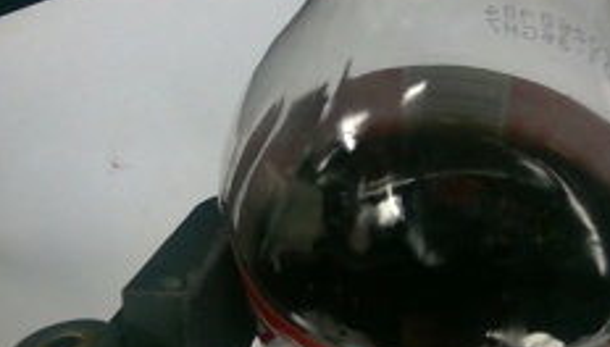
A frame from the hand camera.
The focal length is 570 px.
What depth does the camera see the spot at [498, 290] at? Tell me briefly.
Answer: Roughly 2.5 inches from the viewpoint.
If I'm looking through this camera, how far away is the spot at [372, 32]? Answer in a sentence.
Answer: It's about 2.7 inches away.
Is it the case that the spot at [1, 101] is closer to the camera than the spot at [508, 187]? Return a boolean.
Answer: False
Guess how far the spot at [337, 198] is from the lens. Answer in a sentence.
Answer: It's about 2.7 inches away.
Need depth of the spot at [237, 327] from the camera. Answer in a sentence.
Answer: That's 3.6 inches.
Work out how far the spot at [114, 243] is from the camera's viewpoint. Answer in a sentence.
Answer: It's about 10.5 inches away.
